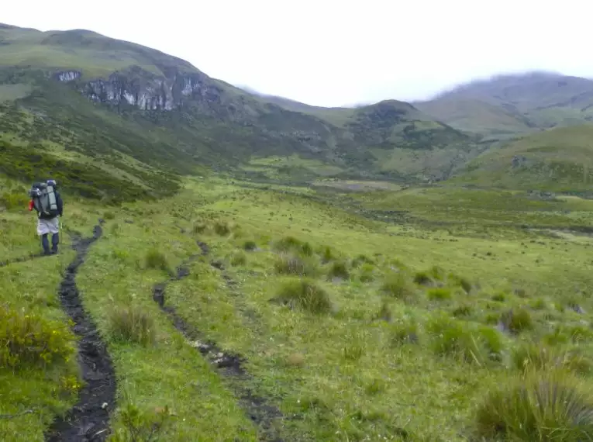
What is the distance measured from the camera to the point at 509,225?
7738 cm

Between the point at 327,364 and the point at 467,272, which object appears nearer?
the point at 327,364

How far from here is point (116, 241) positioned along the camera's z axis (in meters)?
20.6

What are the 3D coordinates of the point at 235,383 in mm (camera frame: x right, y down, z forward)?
(-1201, 3186, 8641)

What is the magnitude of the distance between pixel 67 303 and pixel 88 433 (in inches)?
245

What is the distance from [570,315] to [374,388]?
42.3ft

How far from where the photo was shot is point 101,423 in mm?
6477

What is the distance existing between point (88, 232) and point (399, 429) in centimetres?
2017

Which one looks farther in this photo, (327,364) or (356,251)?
(356,251)

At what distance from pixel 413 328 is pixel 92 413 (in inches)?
326

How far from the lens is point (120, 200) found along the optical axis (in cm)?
4359

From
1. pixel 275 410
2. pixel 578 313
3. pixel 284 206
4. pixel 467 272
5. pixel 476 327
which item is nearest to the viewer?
pixel 275 410

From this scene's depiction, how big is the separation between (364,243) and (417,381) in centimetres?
3396

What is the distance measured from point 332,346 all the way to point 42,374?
246 inches

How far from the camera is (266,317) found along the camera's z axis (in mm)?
12758

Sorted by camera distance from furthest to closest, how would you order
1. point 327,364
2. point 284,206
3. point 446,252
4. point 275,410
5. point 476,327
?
point 284,206 → point 446,252 → point 476,327 → point 327,364 → point 275,410

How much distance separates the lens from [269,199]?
3103 inches

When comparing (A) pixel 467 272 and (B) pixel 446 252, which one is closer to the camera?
(A) pixel 467 272

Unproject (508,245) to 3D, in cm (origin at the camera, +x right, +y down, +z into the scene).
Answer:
(2499, 288, 5200)

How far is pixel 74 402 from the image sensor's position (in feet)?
22.7

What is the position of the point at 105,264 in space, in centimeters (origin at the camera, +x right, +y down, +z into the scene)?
(-691, 158, 1589)

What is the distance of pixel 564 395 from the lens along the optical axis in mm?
6625

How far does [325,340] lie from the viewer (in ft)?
36.9
